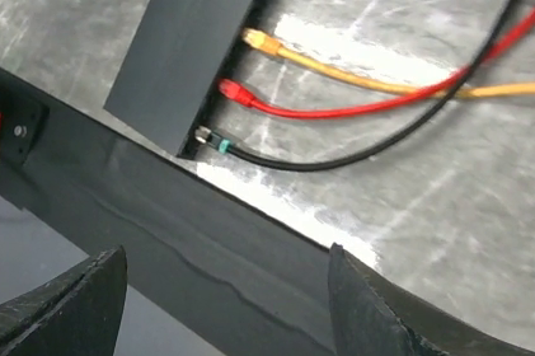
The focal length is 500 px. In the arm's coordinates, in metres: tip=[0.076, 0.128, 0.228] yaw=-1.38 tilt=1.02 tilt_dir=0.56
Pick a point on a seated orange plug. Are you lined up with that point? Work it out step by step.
Seated orange plug: at (261, 41)
Going straight down, the gripper lands at: (404, 238)
Offset right in the picture ≈ -0.101 m
Offset up in the picture ≈ 0.150 m
Picture right, in the arm's axes = (cos(yaw), sin(yaw)) = (cos(-1.38), sin(-1.38)) = (0.190, -0.982)
Picture up, in the arm's axes = (-sin(yaw), cos(yaw)) = (0.982, 0.190)
Move = offset right * picture right + offset up * picture up = -0.101 * (0.190, -0.982) + 0.150 * (0.982, 0.190) = (0.128, 0.128) m
New position = tip + move = (0.076, 0.128) + (0.128, 0.128) = (0.204, 0.256) m
Length of the move = sqrt(0.128^2 + 0.128^2) = 0.181 m
Lined up (within 0.02 m)? 0.181 >= 0.02, so no
